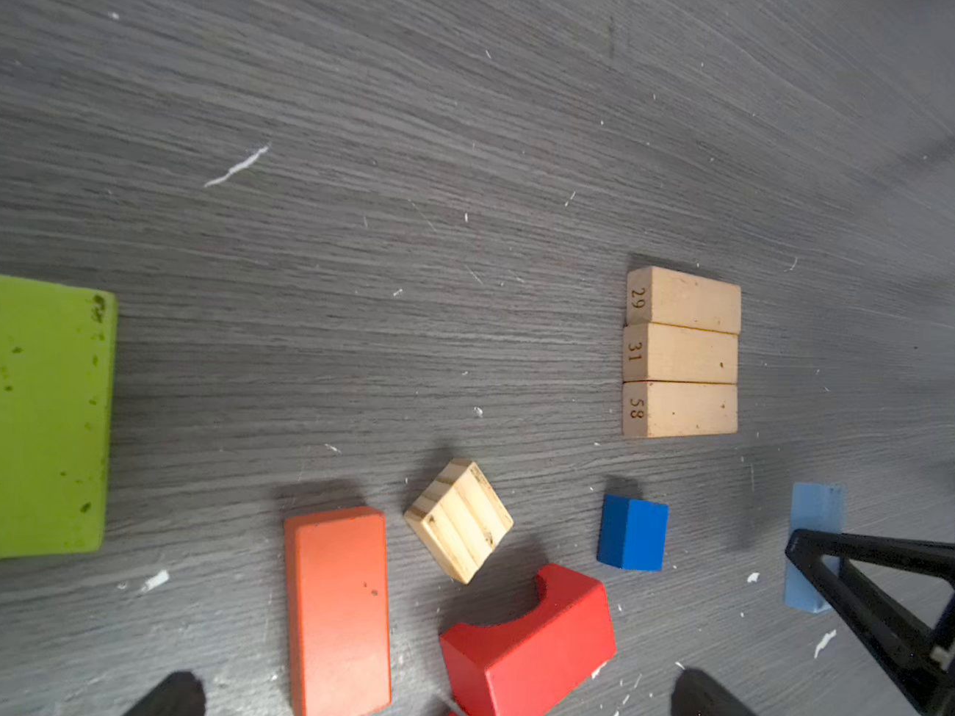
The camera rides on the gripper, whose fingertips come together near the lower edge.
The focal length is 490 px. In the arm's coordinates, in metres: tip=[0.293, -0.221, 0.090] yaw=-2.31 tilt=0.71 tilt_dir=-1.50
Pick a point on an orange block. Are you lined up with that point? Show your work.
Orange block: pixel (337, 560)
Spot straight below the gripper: (320, 607)
Offset right in the image ≈ 0.005 m
Offset up in the image ≈ 0.013 m
Image right, in the arm's axes = (cos(yaw), sin(yaw)) = (cos(-2.31), sin(-2.31)) = (-0.674, -0.739)
Image up, in the arm's axes = (-sin(yaw), cos(yaw)) = (0.739, -0.674)
Move = offset right × image right + offset up × image up = 0.005 × (-0.674, -0.739) + 0.013 × (0.739, -0.674) = (0.006, -0.012) m
New position = tip + move = (0.293, -0.221) + (0.006, -0.012) = (0.299, -0.233) m
Distance to move = √(0.006² + (-0.012)²) = 0.013 m
Lined up (within 0.02 m)? 0.013 < 0.02, so yes
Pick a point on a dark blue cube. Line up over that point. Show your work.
Dark blue cube: pixel (636, 521)
Spot straight below the gripper: (320, 607)
Offset right in the image ≈ 0.146 m
Offset up in the image ≈ 0.011 m
Image right, in the arm's axes = (cos(yaw), sin(yaw)) = (cos(-2.31), sin(-2.31)) = (-0.674, -0.739)
Image up, in the arm's axes = (-sin(yaw), cos(yaw)) = (0.739, -0.674)
Move = offset right × image right + offset up × image up = 0.146 × (-0.674, -0.739) + 0.011 × (0.739, -0.674) = (-0.090, -0.115) m
New position = tip + move = (0.293, -0.221) + (-0.090, -0.115) = (0.203, -0.336) m
Distance to move = √((-0.090)² + (-0.115)²) = 0.146 m
Lined up already (within 0.02 m)? 0.146 ≥ 0.02, so no
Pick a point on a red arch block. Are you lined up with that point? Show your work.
Red arch block: pixel (519, 664)
Spot straight below the gripper: (320, 607)
Offset right in the image ≈ 0.065 m
Offset up in the image ≈ -0.026 m
Image right, in the arm's axes = (cos(yaw), sin(yaw)) = (cos(-2.31), sin(-2.31)) = (-0.674, -0.739)
Image up, in the arm's axes = (-sin(yaw), cos(yaw)) = (0.739, -0.674)
Move = offset right × image right + offset up × image up = 0.065 × (-0.674, -0.739) + (-0.026) × (0.739, -0.674) = (-0.063, -0.031) m
New position = tip + move = (0.293, -0.221) + (-0.063, -0.031) = (0.230, -0.252) m
Distance to move = √((-0.063)² + (-0.031)²) = 0.070 m
Lined up (within 0.02 m)? 0.070 ≥ 0.02, so no
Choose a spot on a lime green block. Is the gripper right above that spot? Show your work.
Lime green block: pixel (24, 478)
Spot straight below the gripper: (320, 607)
Offset right in the image ≈ -0.070 m
Offset up in the image ≈ 0.040 m
Image right, in the arm's axes = (cos(yaw), sin(yaw)) = (cos(-2.31), sin(-2.31)) = (-0.674, -0.739)
Image up, in the arm's axes = (-sin(yaw), cos(yaw)) = (0.739, -0.674)
Move = offset right × image right + offset up × image up = -0.070 × (-0.674, -0.739) + 0.040 × (0.739, -0.674) = (0.077, 0.025) m
New position = tip + move = (0.293, -0.221) + (0.077, 0.025) = (0.370, -0.196) m
Distance to move = √(0.077² + 0.025²) = 0.081 m
Lined up (within 0.02 m)? 0.081 ≥ 0.02, so no
